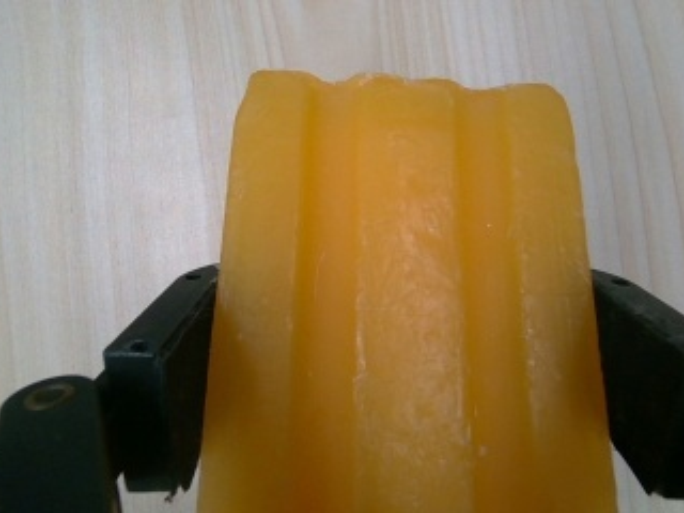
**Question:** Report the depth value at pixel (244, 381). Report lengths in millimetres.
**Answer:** 76 millimetres

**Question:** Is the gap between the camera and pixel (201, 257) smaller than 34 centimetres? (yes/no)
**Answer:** yes

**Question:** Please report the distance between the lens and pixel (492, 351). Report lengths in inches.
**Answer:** 3.0 inches

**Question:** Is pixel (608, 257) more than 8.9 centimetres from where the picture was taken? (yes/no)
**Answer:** yes

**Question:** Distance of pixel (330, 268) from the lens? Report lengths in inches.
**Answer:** 3.1 inches

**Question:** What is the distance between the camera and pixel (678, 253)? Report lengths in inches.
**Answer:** 6.9 inches

